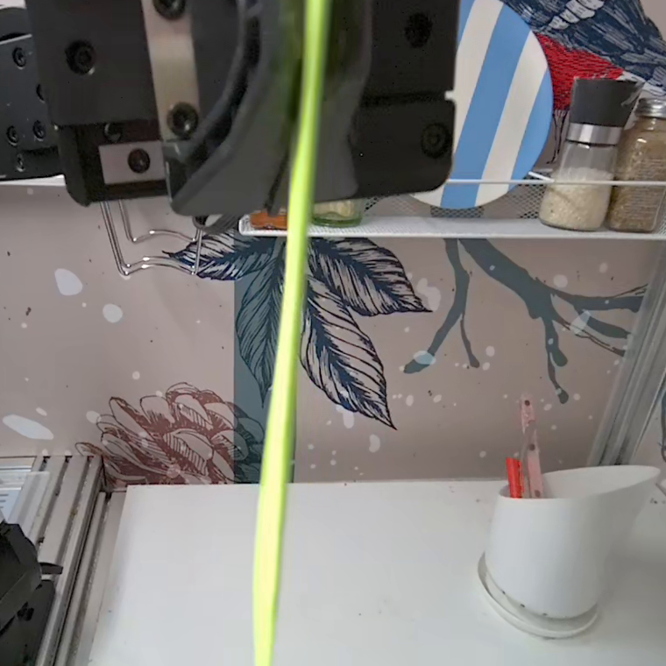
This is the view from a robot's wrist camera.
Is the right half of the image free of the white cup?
No

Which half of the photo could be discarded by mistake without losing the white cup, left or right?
Left

